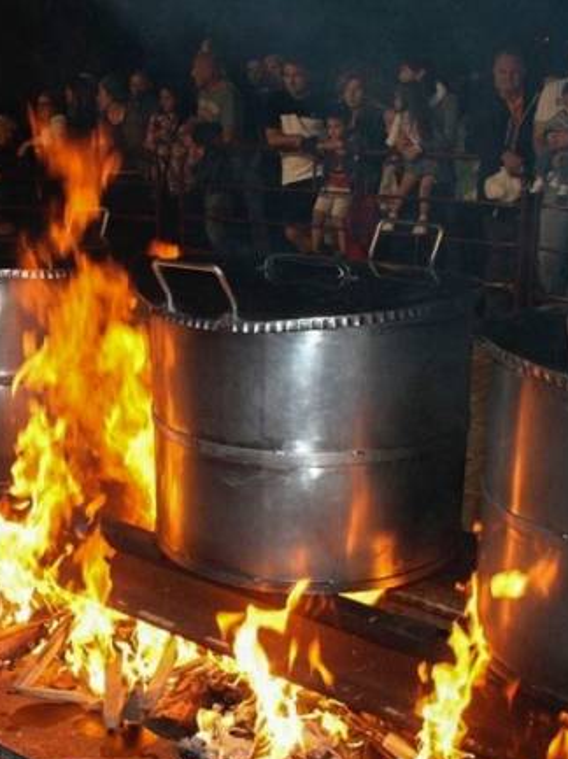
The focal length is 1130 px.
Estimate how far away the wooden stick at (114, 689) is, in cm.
501.4
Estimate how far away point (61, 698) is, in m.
5.168
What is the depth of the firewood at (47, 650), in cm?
540.6
